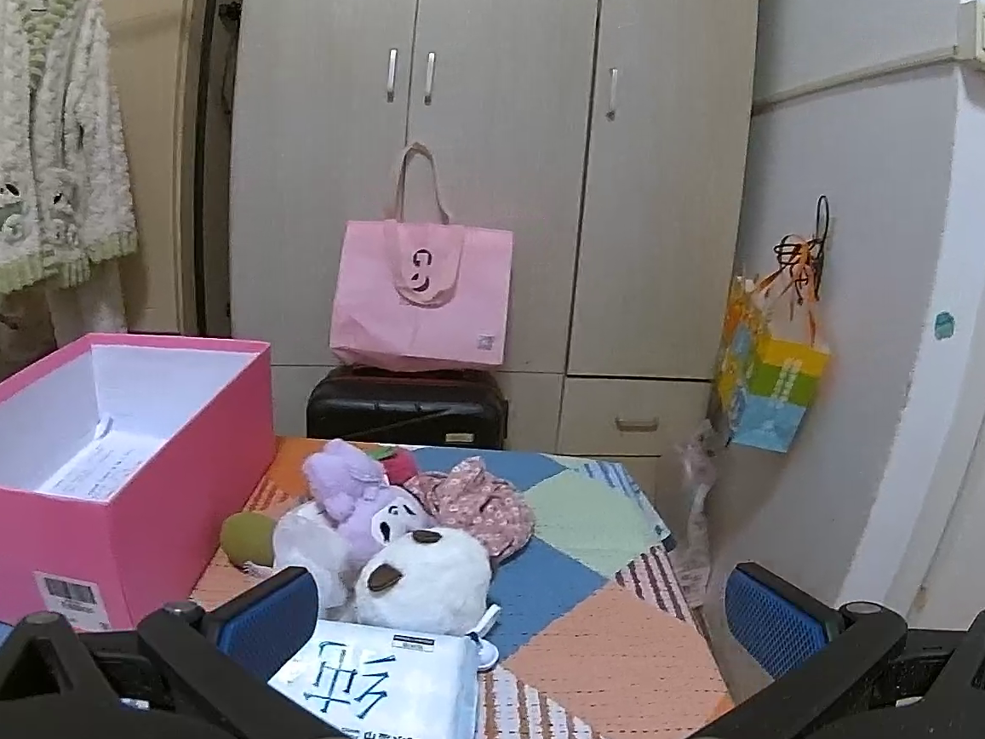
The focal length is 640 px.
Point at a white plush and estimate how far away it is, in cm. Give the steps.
Pixel: (427, 584)
Edge pixels: (417, 631), (430, 528)
Apparent size = sqrt((430 - 417)**2 + (631 - 528)**2) = 104 px
Actual size ~ 5.8 cm
Distance from the camera = focal length * actual size / apparent size = 640 * 5.8 / 104 = 35.7 cm
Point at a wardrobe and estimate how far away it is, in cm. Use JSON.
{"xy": [536, 8], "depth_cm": 103.4}
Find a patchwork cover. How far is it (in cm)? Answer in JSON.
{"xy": [607, 657], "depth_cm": 37.3}
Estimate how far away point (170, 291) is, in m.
1.264
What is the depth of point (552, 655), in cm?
37.0
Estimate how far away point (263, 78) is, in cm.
102.4
